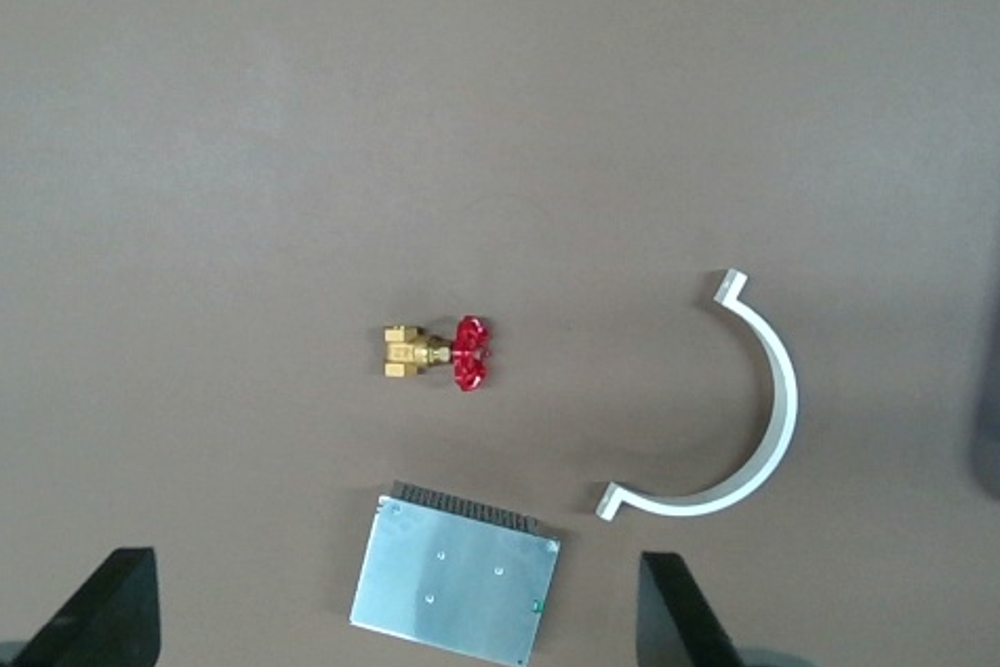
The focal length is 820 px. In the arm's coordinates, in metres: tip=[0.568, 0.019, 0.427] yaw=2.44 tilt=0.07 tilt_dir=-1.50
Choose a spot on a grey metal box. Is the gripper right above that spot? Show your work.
Grey metal box: pixel (457, 573)
Going straight down, the gripper lands at: (462, 357)
Offset right in the picture ≈ -0.006 m
Offset up in the picture ≈ -0.152 m
Picture right, in the arm's axes = (cos(yaw), sin(yaw)) = (cos(2.44), sin(2.44)) = (-0.764, 0.645)
Picture up, in the arm's axes = (-sin(yaw), cos(yaw)) = (-0.645, -0.764)
Move = offset right × picture right + offset up × picture up = -0.006 × (-0.764, 0.645) + (-0.152) × (-0.645, -0.764) = (0.103, 0.112) m
New position = tip + move = (0.568, 0.019) + (0.103, 0.112) = (0.671, 0.131) m
Distance to move = √(0.103² + 0.112²) = 0.152 m
Lined up (within 0.02 m)? 0.152 ≥ 0.02, so no
